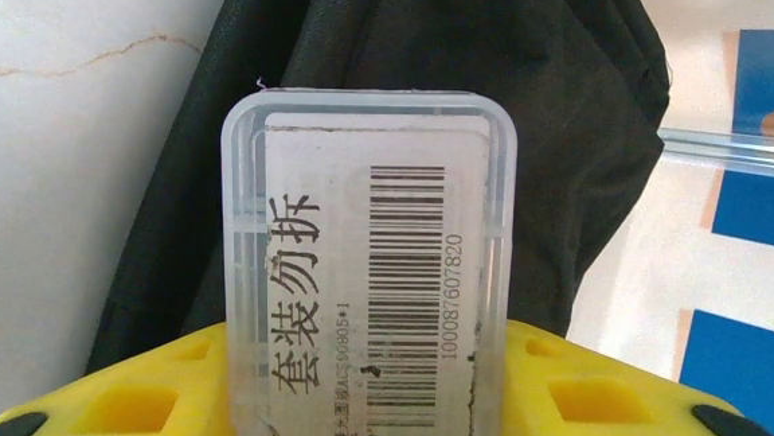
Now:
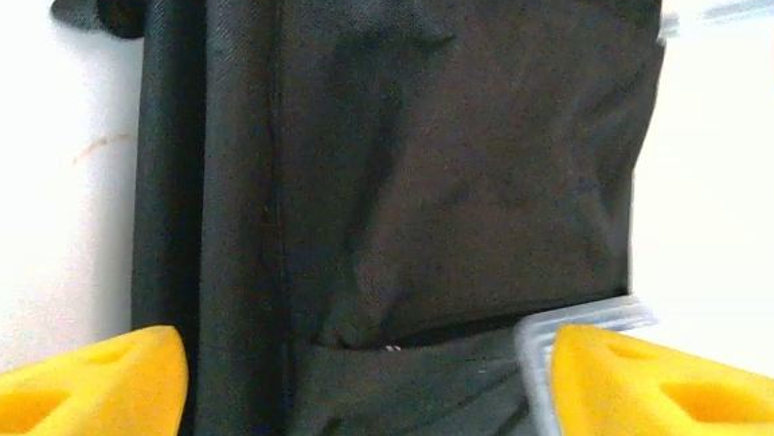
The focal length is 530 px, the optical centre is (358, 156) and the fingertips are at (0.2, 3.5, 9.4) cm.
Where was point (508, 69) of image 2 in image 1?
[566, 107]
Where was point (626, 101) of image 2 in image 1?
[623, 183]
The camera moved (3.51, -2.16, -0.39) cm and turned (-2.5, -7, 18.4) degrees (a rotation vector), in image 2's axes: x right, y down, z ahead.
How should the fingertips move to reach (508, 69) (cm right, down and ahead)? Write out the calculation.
In image 1: (566, 107)
Lens distortion: small
With the camera's turn undone = (566, 107) rotated by (2.5, 7, -18.4) degrees = (613, 2)
Disparity in x = 613 - 508 = 105 px
Pixels from centre = 613 - 358 = 255 px
Depth = (focal length · move right - pixels from centre · move ahead) / disparity = (530 · 3.51 - 255 · (-0.39)) / 105 = (1860.3 - (-99.45)) / 105 = 1959.75 / 105 = 18.7 cm
Right of the camera = (x - centre x) · depth / focal length = (508 - 358) · 18.7 / 530 = 5.3 cm
Down from the camera = (y - centre y) · depth / focal length = (69 - 156) · 18.7 / 530 = -3.1 cm
From the fingertips = (right, down, depth) - fingertips = (5.3, -3.1, 18.7) - (0.2, 3.5, 9.4) = (5.1, -6.6, 9.3) cm
Between the fingers? no
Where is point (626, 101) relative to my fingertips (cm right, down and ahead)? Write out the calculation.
In image 1: (623, 183)
Lens distortion: small
With the camera's turn undone = (623, 183) rotated by (2.5, 7, -18.4) degrees = (700, 59)
Disparity in x = 700 - 626 = 74 px
Pixels from centre = 700 - 358 = 342 px
Depth = (focal length · move right - pixels from centre · move ahead) / disparity = (530 · 3.51 - 342 · (-0.39)) / 74 = (1860.3 - (-133.38)) / 74 = 1993.68 / 74 = 26.9 cm
Right of the camera ≈ 13.8 cm
Down from the camera ≈ -2.8 cm
From the fingertips = (right, down, depth) - fingertips = (13.8, -2.8, 26.9) - (0.2, 3.5, 9.4) = (13.6, -6.3, 17.5) cm
Between the fingers? no
